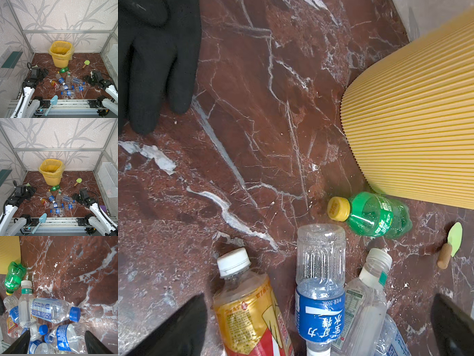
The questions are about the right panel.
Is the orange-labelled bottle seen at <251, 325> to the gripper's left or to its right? Hmm, left.
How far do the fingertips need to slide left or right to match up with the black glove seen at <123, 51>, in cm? 15.5 centimetres to the left, roughly.
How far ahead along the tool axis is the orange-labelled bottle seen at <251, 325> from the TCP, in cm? Approximately 7.5 centimetres.
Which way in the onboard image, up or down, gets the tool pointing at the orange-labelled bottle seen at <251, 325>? Move the hand down.
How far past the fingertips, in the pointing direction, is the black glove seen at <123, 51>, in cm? 14.9 centimetres from the fingertips.
